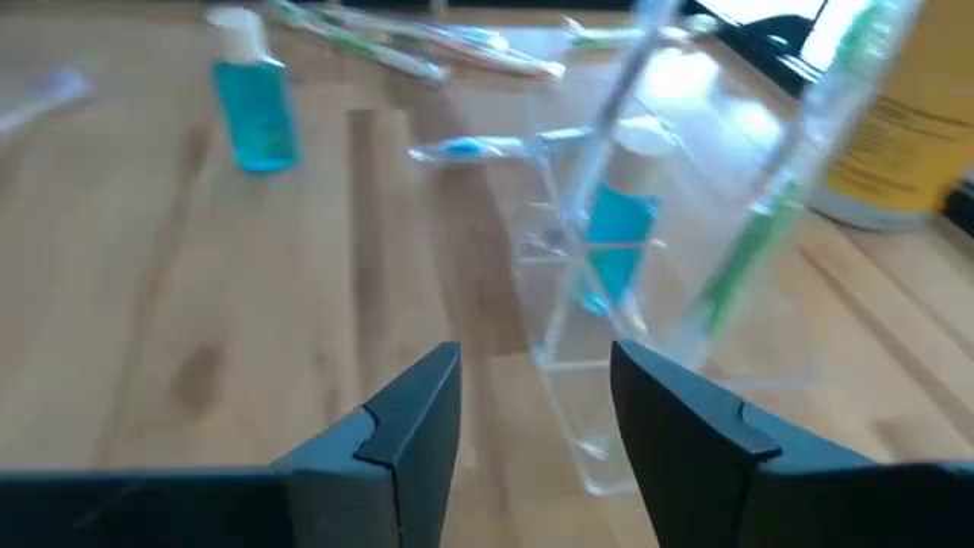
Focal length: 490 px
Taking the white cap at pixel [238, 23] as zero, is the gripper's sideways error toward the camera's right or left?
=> Right.
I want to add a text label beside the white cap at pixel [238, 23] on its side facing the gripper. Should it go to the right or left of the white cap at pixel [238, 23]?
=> Right.
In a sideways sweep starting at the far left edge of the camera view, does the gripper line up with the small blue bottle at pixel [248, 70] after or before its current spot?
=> Before.
